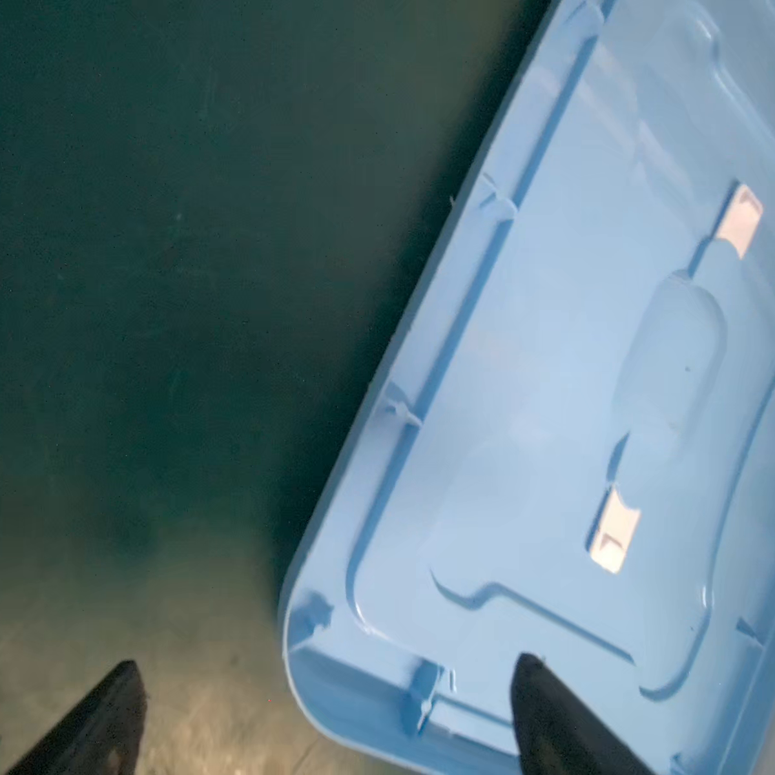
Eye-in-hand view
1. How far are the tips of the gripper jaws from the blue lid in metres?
0.133 meters.
